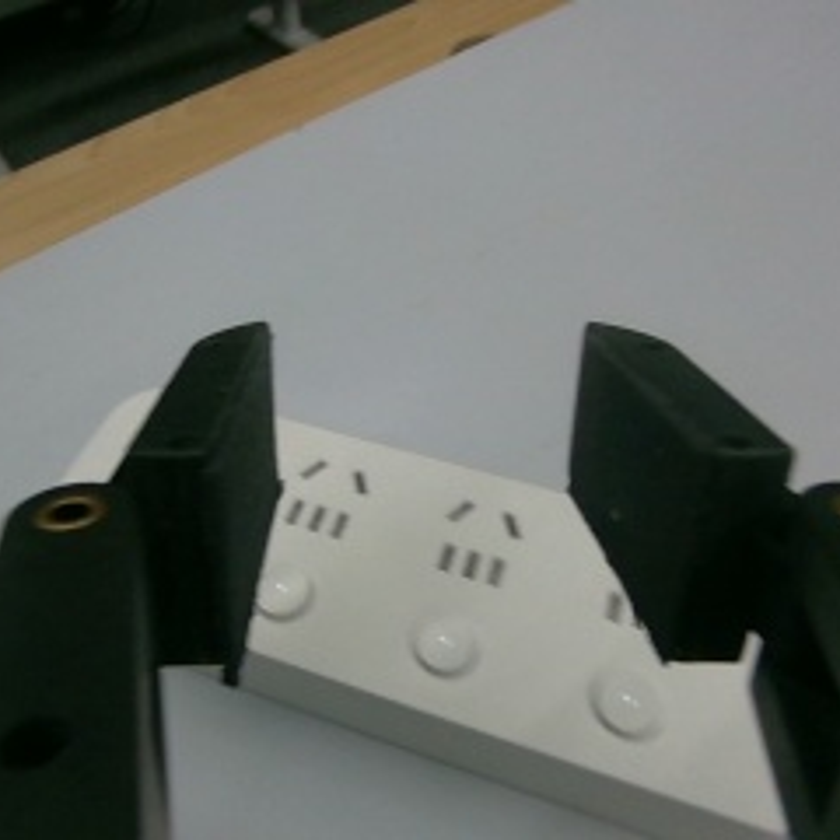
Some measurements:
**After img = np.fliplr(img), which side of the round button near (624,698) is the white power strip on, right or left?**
right

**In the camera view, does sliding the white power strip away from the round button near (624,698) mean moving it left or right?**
left

